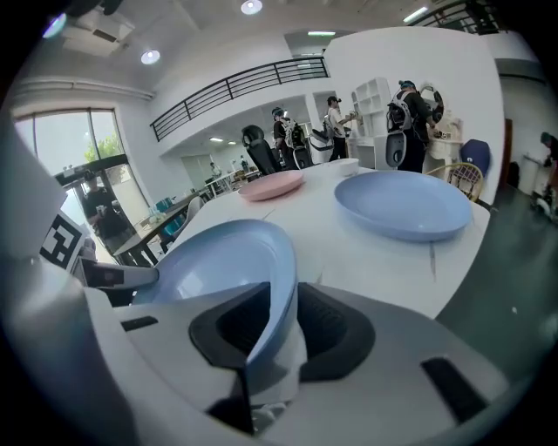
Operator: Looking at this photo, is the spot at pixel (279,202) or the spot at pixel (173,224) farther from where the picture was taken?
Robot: spot at pixel (173,224)
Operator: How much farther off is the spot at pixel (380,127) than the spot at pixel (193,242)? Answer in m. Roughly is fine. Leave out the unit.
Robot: 1.8
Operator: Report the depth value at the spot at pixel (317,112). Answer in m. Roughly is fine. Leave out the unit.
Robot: 3.3
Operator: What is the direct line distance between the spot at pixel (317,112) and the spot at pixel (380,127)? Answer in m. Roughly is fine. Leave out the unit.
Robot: 2.1
